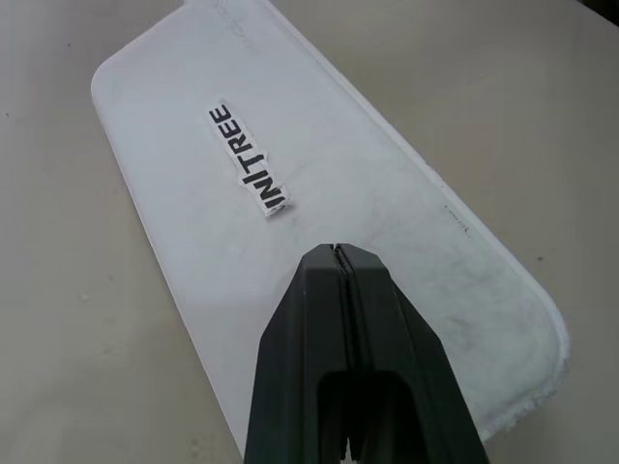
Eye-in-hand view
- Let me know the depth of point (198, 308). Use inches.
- approx. 4.4 inches
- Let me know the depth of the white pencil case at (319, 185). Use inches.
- approx. 4.4 inches
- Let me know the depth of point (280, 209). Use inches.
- approx. 4.4 inches
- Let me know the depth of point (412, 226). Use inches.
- approx. 3.9 inches
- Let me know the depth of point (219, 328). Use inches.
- approx. 4.2 inches
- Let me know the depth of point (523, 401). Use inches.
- approx. 3.1 inches
